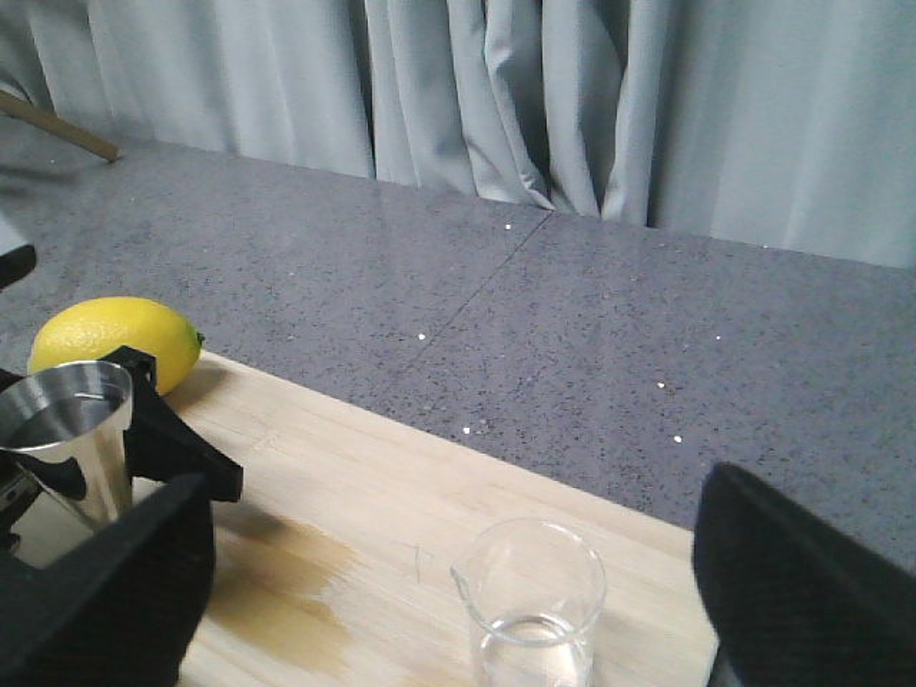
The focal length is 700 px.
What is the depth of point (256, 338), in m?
0.500
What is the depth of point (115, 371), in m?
0.257
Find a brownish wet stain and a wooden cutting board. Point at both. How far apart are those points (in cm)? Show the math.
Brownish wet stain: pixel (278, 564), depth ≈ 31.9 cm
Wooden cutting board: pixel (345, 533), depth ≈ 33.2 cm
Offset in the image plane ≈ 3.0 cm
Depth offset = 33.2 − 31.9 = 1.3 cm
Total distance = √(offset in the image plane² + depth offset²) = √(3.0² + 1.3²) = 3.3 cm
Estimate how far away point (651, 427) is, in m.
0.408
